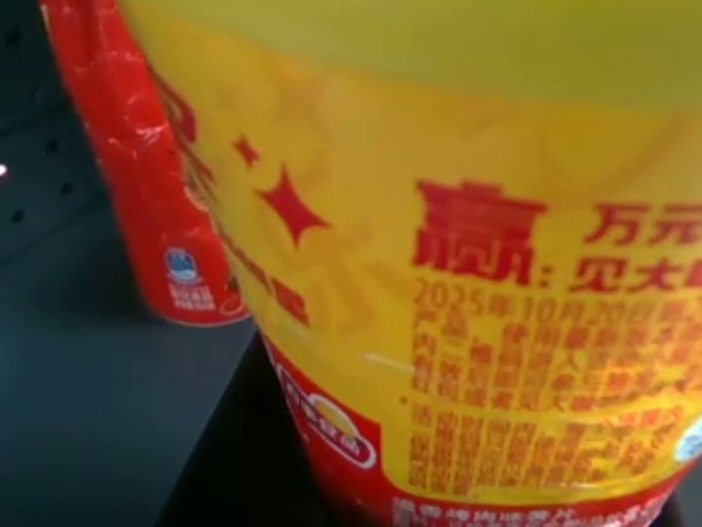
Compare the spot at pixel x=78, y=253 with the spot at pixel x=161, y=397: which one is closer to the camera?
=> Out of the spot at pixel x=78, y=253 and the spot at pixel x=161, y=397, closest to the camera is the spot at pixel x=161, y=397.
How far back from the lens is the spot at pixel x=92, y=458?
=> From the lens, the spot at pixel x=92, y=458 is about 24.7 centimeters away.
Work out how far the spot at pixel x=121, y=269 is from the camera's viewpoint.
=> Along the camera's viewing axis, the spot at pixel x=121, y=269 is 31.1 centimeters out.
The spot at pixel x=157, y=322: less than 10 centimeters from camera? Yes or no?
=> no
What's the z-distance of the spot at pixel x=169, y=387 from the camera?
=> The spot at pixel x=169, y=387 is at a depth of 26.4 centimeters.
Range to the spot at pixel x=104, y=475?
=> From the viewpoint of this photo, the spot at pixel x=104, y=475 is 24.2 centimeters away.
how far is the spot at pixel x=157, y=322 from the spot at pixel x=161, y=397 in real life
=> Measured in 3D, the distance from the spot at pixel x=161, y=397 to the spot at pixel x=157, y=322 is 3.8 centimeters.
